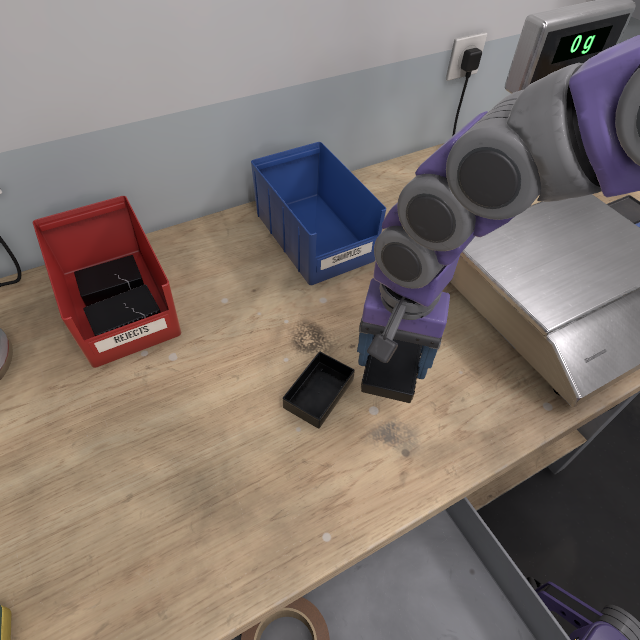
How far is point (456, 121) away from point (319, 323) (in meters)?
0.649

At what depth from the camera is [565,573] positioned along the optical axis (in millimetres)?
1431

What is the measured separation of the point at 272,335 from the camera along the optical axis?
83.1 cm

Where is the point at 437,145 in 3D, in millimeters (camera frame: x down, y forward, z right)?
(-421, 1214, 283)

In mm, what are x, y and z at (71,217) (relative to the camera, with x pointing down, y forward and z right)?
(-168, 826, -408)

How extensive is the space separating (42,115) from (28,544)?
598mm

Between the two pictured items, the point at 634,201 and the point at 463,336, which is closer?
the point at 463,336

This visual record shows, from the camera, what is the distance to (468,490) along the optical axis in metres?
0.680

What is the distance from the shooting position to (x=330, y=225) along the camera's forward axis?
39.64 inches

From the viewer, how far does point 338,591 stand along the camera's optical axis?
0.731 metres

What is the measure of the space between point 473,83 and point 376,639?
3.635 ft

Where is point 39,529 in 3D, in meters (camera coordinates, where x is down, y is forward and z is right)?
(0.261, 0.627, -0.349)

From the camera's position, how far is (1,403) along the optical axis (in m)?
0.736

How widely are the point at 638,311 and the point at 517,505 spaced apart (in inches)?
38.08

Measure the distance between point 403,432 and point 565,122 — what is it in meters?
0.495

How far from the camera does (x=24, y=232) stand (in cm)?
86.4

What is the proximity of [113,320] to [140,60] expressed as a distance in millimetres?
402

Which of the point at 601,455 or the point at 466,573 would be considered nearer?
the point at 466,573

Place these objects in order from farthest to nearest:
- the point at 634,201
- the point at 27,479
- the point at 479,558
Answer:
1. the point at 634,201
2. the point at 479,558
3. the point at 27,479

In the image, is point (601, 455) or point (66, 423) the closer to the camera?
point (66, 423)

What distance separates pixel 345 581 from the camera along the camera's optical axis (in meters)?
0.739

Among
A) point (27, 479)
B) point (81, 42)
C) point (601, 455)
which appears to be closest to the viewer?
point (27, 479)

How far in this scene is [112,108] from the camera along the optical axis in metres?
0.794
